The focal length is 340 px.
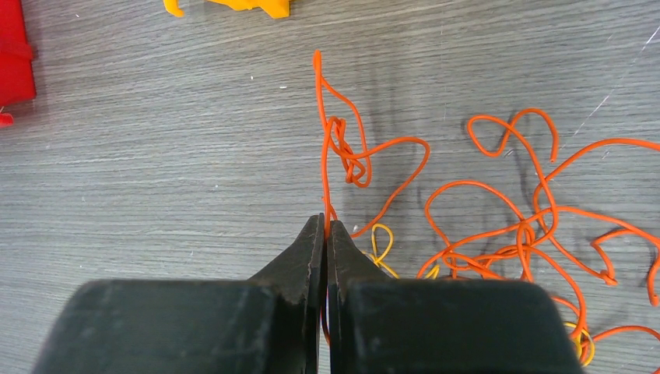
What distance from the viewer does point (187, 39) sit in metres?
0.213

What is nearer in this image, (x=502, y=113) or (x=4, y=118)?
(x=502, y=113)

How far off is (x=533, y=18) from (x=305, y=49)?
114 mm

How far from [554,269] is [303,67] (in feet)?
0.542

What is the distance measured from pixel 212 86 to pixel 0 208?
0.231m

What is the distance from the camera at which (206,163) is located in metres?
0.215

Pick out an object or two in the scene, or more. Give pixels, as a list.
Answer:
- orange cable [350, 156]

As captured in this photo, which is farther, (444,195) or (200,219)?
(200,219)

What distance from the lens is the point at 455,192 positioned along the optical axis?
17.0 cm

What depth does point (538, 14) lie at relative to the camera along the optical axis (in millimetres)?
154

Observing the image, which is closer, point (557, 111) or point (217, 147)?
point (557, 111)

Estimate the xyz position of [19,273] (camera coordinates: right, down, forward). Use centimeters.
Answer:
(-26.1, 7.1, 27.9)

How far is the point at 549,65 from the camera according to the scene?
0.154 metres

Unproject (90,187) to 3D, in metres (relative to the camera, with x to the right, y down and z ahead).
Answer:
(-0.179, -0.001, 0.248)

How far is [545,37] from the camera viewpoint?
15.3cm

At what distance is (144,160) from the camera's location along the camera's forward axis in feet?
0.756

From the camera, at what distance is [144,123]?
8.99 inches

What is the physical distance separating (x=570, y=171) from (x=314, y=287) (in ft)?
0.458
